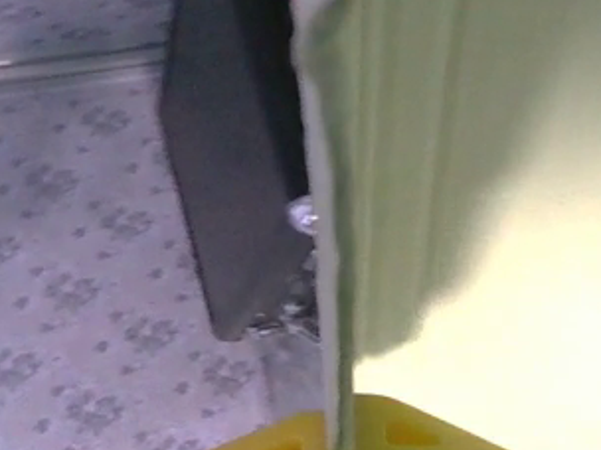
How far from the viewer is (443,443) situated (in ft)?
0.265

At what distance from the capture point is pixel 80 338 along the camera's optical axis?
2.509 ft

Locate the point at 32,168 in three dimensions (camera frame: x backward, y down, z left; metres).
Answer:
(-0.799, -0.059, 0.274)

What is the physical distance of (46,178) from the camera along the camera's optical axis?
0.799 metres

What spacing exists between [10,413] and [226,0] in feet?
1.694

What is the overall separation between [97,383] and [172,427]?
0.083 meters

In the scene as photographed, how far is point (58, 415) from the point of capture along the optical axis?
0.742 m

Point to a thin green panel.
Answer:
[378, 172]

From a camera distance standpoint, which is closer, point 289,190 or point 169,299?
point 289,190

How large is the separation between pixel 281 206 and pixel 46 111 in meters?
0.551

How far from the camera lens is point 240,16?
0.355m

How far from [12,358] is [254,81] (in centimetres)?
50.4

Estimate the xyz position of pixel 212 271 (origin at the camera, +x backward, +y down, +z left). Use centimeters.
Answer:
(-54.4, 3.1, 6.0)

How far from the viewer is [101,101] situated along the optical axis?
0.836 metres

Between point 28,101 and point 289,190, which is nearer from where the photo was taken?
point 289,190

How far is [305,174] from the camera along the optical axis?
1.083 ft

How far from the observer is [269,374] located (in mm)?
745
